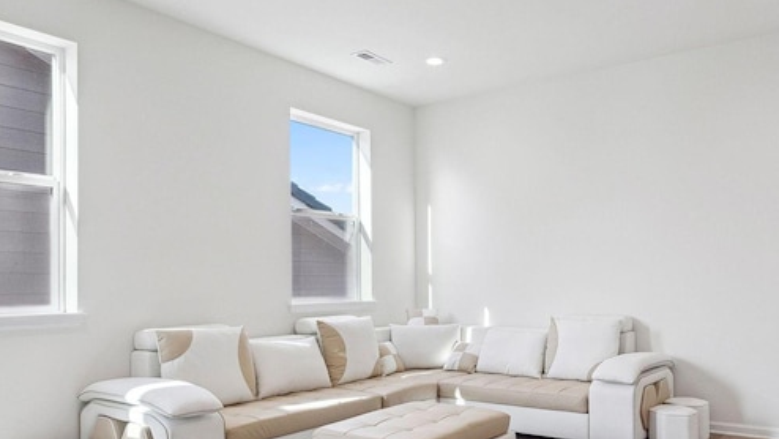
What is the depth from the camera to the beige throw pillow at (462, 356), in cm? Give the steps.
Edge pixels: (446, 360), (477, 359)
Real span across the line of sight ≈ 27.0 cm
Apparent span = √((477 − 446)² + (360 − 359)²) = 31 px
Focal length ≈ 620 px
Depth = focal length × real span / apparent span = 620 × 27.0 / 31 = 540.0 cm
